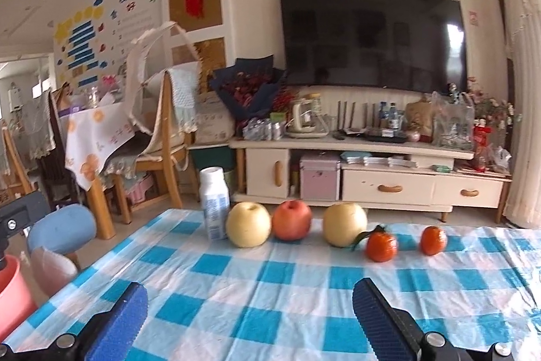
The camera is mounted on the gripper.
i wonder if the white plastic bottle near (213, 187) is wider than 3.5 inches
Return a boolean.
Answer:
False
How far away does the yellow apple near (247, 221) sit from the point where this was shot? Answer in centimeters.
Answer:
~46.3 centimeters.
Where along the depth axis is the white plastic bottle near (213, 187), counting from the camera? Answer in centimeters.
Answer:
~48.2 centimeters.
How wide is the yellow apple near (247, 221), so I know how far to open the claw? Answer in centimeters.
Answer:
~8.0 centimeters.
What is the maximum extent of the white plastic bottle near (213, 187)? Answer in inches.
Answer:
~5.5 inches.
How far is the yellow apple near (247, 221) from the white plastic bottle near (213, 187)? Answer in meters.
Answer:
~0.088 meters.
